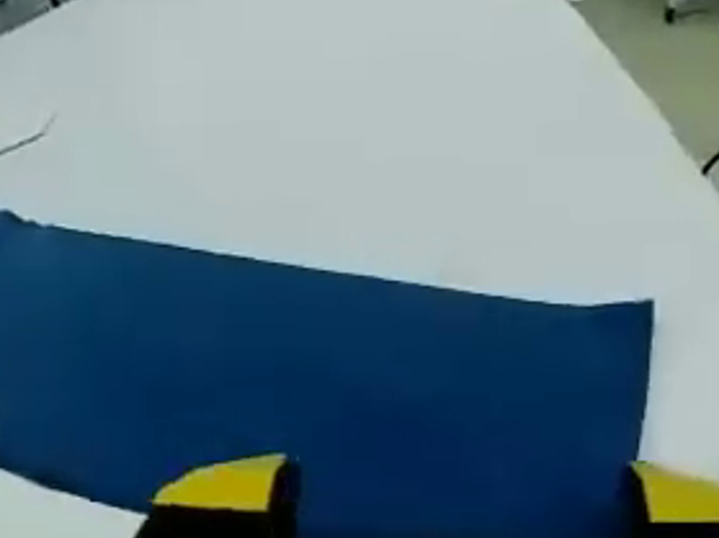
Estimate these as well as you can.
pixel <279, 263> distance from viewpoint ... 24 centimeters.
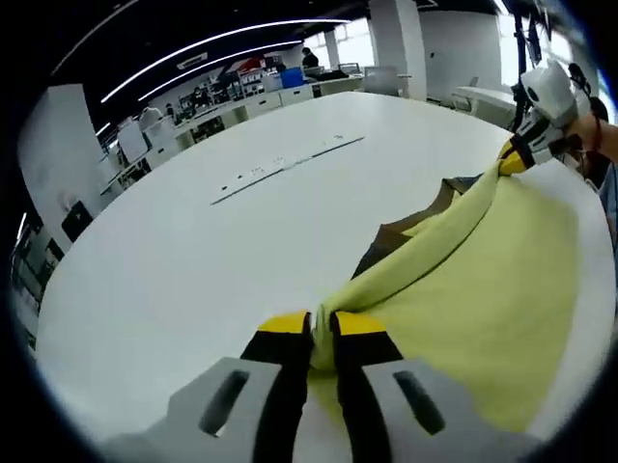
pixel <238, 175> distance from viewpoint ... 33 centimeters.
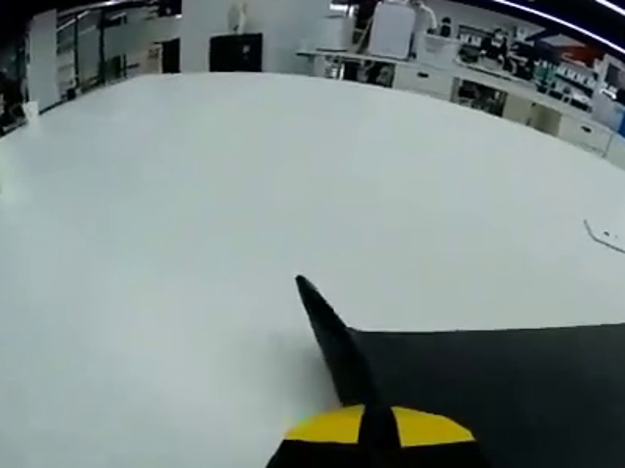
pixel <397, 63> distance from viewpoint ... 196 centimeters.
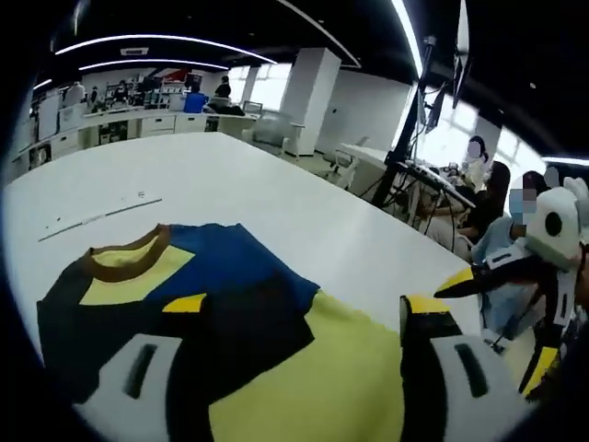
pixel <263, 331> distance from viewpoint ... 15 centimeters.
